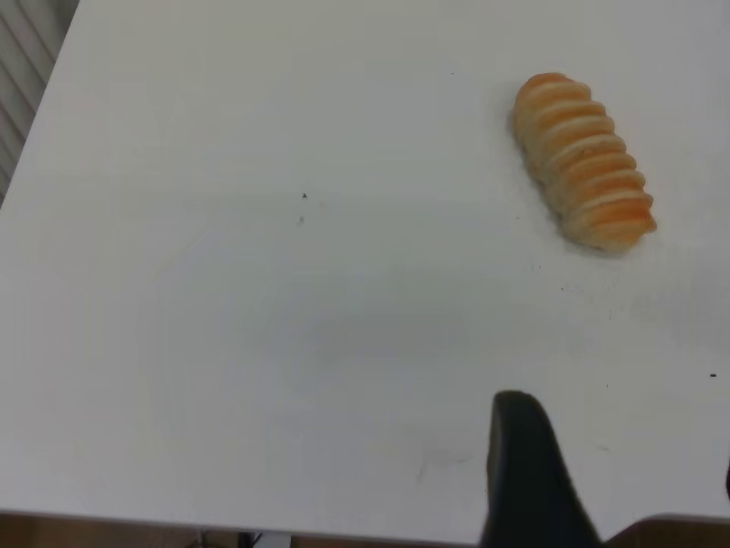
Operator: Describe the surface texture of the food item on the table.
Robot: It has raised ridges running across it, with golden-brown and paler bands.
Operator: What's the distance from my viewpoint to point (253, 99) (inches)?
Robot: 21.5 in
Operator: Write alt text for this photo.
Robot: A ridged golden-brown bread or pastry on a white table, with a dark gripper finger in the foreground.
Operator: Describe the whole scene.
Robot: A ridged, golden-brown piece of bread or pastry lies toward the upper right of a mostly bare white tabletop. The tabletop has a few small dark marks, and a dark gripper finger reaches in from the bottom edge. A ribbed pale surface shows at the upper left corner.
